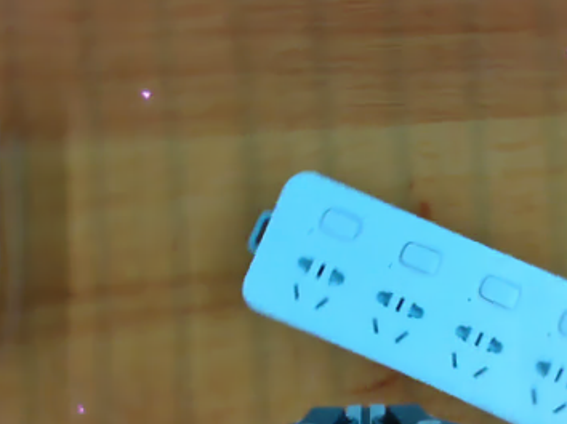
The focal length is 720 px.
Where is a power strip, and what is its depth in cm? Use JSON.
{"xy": [463, 317], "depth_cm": 35.3}
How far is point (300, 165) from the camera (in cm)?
38.3
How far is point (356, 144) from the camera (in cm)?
38.3
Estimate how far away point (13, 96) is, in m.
0.383
